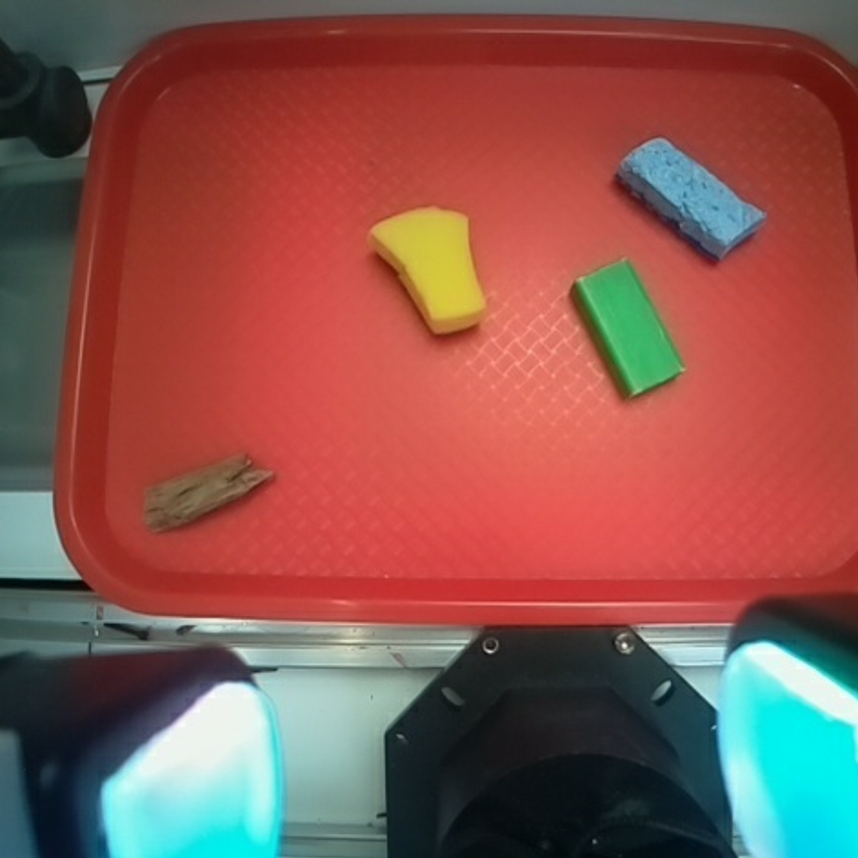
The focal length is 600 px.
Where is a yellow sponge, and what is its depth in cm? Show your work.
Location: (433, 266)
Edge pixels: (413, 210), (444, 335)
Apparent size = √((444 − 413)² + (335 − 210)²) = 129 px
True size ≈ 6.3 cm
Distance from the camera = focal length × true size ÷ apparent size = 600 × 6.3 ÷ 129 = 29.3 cm
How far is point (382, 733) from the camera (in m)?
0.29
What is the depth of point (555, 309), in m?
0.30
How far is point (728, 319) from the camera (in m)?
0.31
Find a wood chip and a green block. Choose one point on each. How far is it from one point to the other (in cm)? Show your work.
Wood chip: at (206, 493), depth ≈ 27.6 cm
Green block: at (624, 328), depth ≈ 29.5 cm
Offset in the image plane ≈ 21.4 cm
Depth offset = 29.5 − 27.6 = 1.9 cm
Total distance = √(offset in the image plane² + depth offset²) = √(21.4² + 1.9²) = 21.5 cm
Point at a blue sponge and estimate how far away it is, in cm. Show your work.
Location: (688, 195)
Edge pixels: (630, 154), (742, 240)
Apparent size = √((742 − 630)² + (240 − 154)²) = 141 px
True size ≈ 7.2 cm
Distance from the camera = focal length × true size ÷ apparent size = 600 × 7.2 ÷ 141 = 30.6 cm
